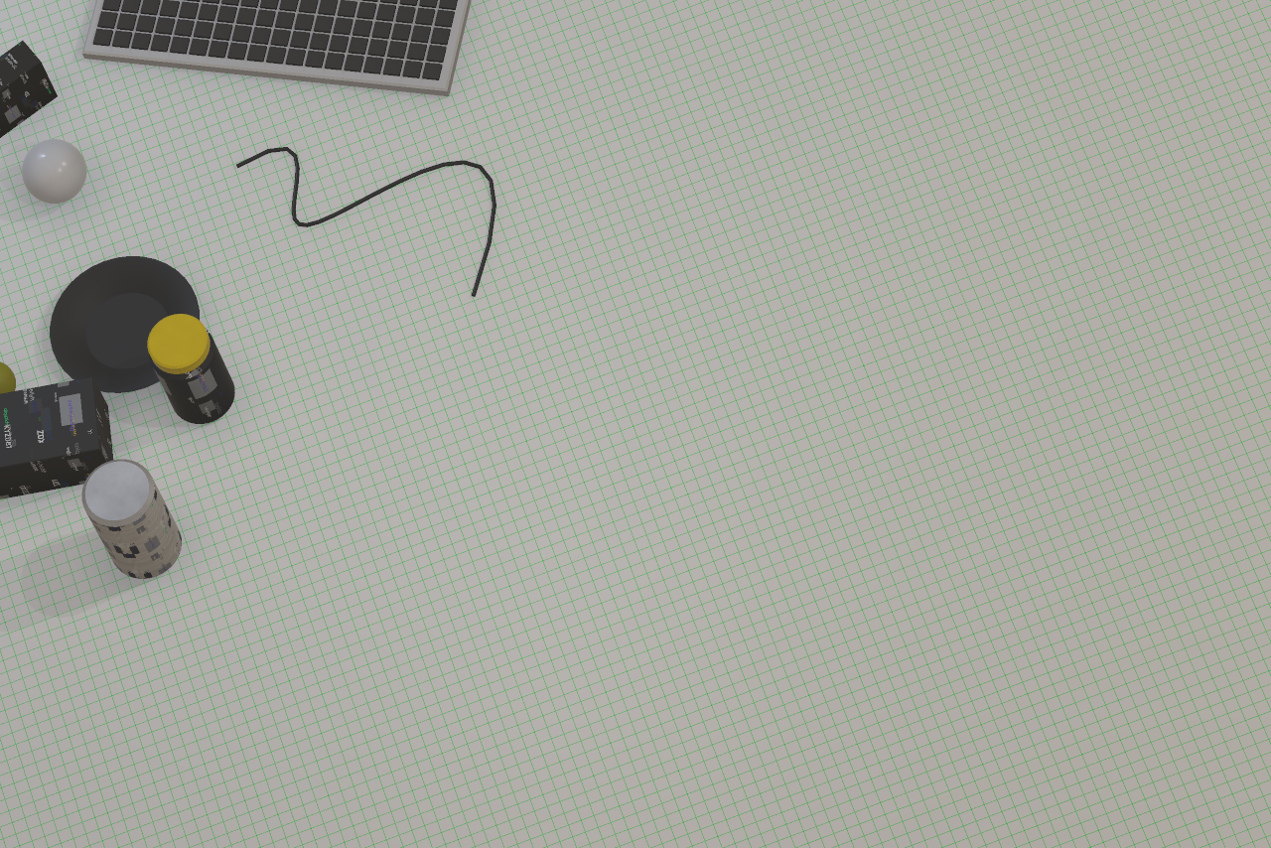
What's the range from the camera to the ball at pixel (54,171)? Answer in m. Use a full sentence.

The depth at the ball at pixel (54,171) is 5.14 m.

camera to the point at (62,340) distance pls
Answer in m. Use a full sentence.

The distance from the camera to the point at (62,340) comes out to 5.11 m.

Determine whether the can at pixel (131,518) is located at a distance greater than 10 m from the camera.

No

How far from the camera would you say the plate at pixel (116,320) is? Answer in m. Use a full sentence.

The plate at pixel (116,320) sits 5.12 m from the camera.

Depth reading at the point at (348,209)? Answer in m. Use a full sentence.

The image puts the point at (348,209) at a depth of 5.14 m.

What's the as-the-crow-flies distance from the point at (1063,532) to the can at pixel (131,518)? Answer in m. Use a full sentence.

A straight line from the point at (1063,532) to the can at pixel (131,518) would be 0.82 m long.

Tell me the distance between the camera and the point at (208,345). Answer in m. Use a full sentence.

The camera is separated from the point at (208,345) by 4.97 m.

